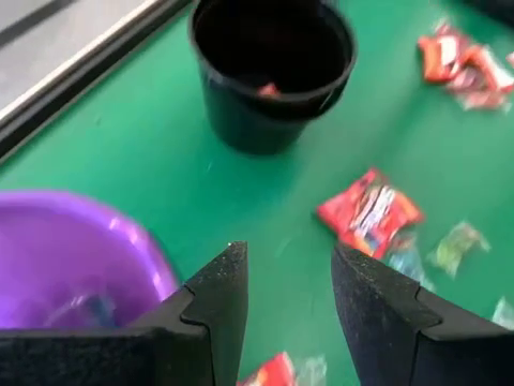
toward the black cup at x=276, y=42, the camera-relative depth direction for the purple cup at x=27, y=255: farther
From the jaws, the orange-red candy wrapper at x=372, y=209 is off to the right as seen in the photo.
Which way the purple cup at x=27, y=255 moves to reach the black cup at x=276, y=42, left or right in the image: right.
